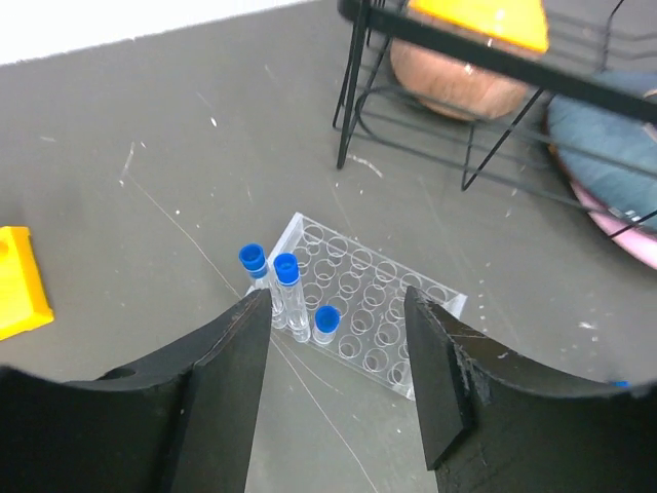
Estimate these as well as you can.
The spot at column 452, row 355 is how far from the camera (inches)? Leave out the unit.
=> 3.4
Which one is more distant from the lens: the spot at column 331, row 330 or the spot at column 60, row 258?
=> spot at column 60, row 258
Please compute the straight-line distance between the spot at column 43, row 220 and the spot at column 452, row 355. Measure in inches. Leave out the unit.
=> 13.2
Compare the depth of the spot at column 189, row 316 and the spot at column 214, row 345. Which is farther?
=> spot at column 189, row 316
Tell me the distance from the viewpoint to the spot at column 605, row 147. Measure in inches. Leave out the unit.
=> 11.9
